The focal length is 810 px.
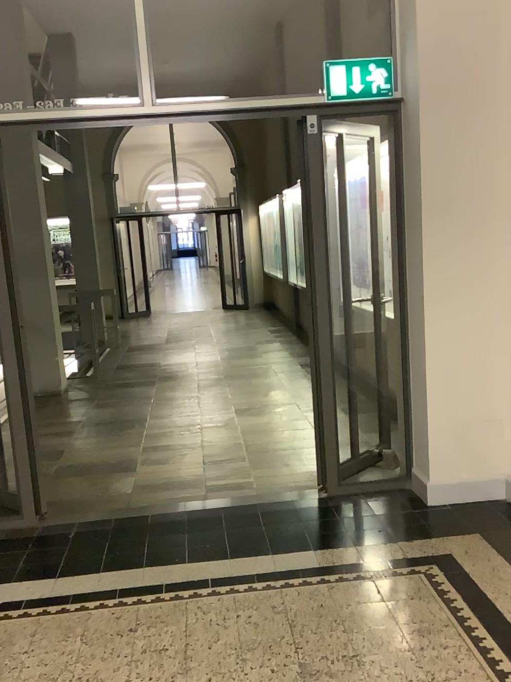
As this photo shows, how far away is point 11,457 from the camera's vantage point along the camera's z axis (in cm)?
483

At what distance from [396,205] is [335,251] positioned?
0.42m

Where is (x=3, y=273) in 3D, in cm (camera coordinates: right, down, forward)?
(-135, -36, 437)

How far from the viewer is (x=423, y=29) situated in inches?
164

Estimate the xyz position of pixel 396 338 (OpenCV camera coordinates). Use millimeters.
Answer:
(848, -11, 4850)

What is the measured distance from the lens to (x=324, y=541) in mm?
3952

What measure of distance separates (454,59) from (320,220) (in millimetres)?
1058

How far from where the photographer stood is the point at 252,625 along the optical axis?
3.12m

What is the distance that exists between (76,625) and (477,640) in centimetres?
155

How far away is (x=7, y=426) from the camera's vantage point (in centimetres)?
480

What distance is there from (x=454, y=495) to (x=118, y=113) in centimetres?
272

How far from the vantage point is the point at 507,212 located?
413 cm

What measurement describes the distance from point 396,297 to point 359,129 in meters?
1.00

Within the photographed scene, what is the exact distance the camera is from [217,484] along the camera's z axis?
4.87 meters

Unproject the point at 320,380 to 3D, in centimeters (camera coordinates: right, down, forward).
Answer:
(36, 22, 451)

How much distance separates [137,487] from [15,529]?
2.62ft

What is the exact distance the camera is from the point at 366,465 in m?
4.91

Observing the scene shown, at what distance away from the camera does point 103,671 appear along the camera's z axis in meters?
2.84
